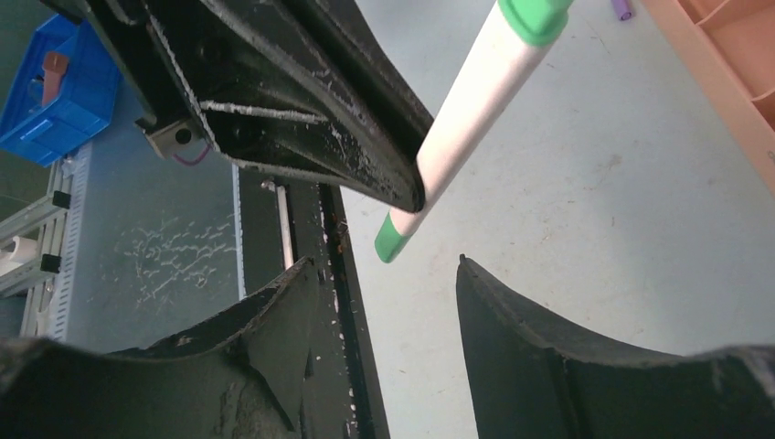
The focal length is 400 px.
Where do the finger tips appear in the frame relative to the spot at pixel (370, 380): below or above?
above

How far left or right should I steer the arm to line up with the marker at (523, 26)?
right 2.4cm

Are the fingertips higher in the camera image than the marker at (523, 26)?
no

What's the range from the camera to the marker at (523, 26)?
6.7cm

